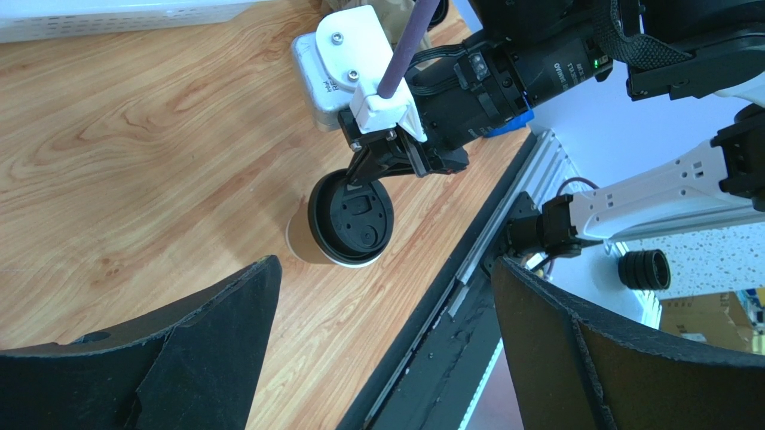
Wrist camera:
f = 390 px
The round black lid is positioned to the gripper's left.
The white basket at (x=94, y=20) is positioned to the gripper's left.
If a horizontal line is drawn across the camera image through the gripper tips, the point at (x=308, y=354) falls below it.
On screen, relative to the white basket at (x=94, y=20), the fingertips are lower.
